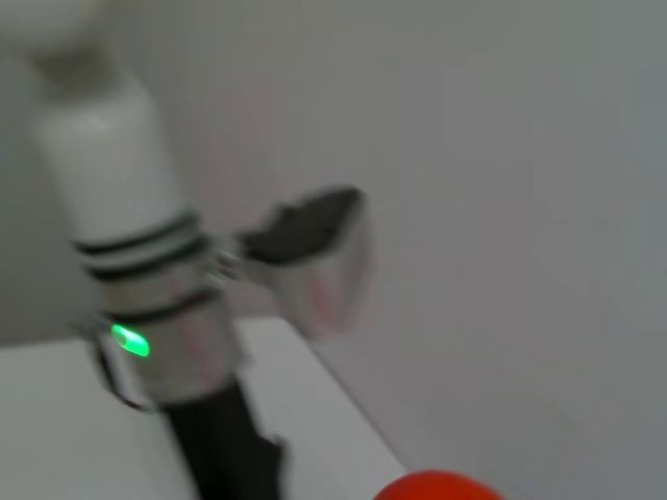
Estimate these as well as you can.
The spot at pixel 543,314 lies at roughly 0.497 meters from the camera.
The spot at pixel 67,351 lies at roughly 0.723 meters from the camera.
The spot at pixel 551,331 lies at roughly 0.493 meters from the camera.
The spot at pixel 133,459 lies at roughly 0.601 meters from the camera.
The spot at pixel 50,382 lies at roughly 0.673 meters from the camera.
The spot at pixel 512,172 lies at roughly 0.497 meters from the camera.
